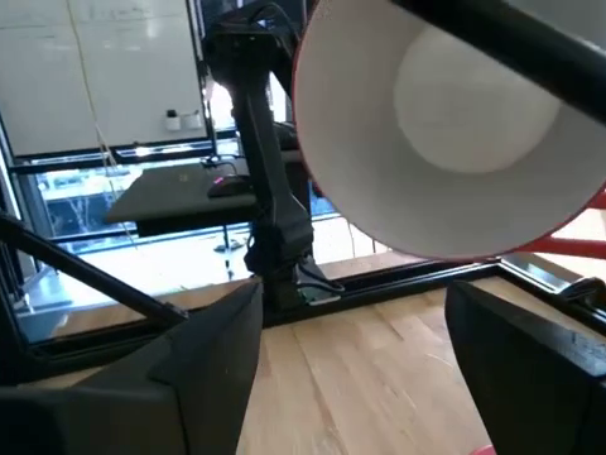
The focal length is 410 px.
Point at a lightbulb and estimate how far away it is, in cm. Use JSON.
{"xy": [472, 113], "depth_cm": 16.8}
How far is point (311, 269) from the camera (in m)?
0.720
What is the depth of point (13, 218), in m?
0.513
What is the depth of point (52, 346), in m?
0.585
